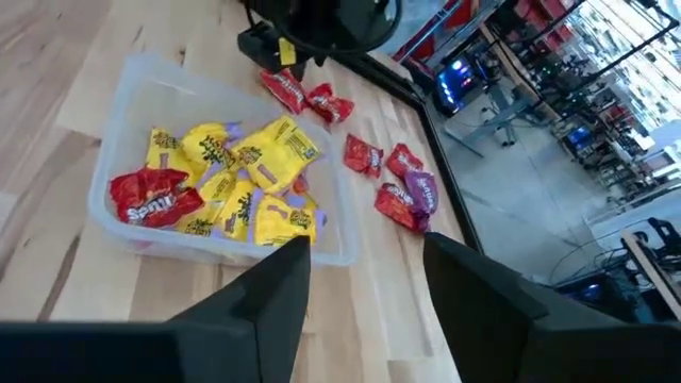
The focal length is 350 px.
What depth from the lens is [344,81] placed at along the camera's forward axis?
2.245ft

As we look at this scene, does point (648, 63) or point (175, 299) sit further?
point (648, 63)

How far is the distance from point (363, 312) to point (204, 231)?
20.3cm

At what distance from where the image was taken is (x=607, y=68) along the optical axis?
9.938 feet

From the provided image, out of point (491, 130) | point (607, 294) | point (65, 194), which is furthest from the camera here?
point (491, 130)

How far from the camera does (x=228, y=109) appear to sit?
17.17 inches

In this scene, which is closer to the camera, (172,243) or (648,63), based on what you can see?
(172,243)

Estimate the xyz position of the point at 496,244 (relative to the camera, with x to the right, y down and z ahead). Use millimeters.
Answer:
(1248, 418, 2739)

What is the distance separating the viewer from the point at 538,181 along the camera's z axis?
4092mm

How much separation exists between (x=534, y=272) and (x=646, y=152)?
2329mm

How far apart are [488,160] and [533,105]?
2.418 feet

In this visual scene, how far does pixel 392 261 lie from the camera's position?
48.5 centimetres

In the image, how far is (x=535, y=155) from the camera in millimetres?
4519

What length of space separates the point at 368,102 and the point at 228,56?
30.4cm

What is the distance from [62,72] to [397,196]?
0.441m

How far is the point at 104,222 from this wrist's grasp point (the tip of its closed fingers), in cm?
19.9

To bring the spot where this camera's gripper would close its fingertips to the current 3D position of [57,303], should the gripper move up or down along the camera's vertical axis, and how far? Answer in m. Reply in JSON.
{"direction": "down", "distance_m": 0.058}

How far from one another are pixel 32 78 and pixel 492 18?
3890mm

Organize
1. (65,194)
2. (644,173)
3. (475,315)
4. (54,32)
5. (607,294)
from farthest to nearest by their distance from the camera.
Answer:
(644,173) → (607,294) → (54,32) → (65,194) → (475,315)

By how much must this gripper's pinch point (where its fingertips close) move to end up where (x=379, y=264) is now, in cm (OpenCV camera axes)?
(4.4, 7.9, 35.5)

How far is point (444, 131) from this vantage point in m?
3.315

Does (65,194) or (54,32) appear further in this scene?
(54,32)

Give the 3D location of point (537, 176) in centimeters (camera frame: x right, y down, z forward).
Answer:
(241.0, -18.5, 418.1)

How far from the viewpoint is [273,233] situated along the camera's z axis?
1.099 feet

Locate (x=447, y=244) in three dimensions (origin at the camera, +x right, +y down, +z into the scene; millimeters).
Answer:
(30, 14, 94)

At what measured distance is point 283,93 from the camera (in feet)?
1.714

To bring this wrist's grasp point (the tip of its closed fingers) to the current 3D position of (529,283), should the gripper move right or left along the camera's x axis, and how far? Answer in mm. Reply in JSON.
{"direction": "right", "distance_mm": 29}
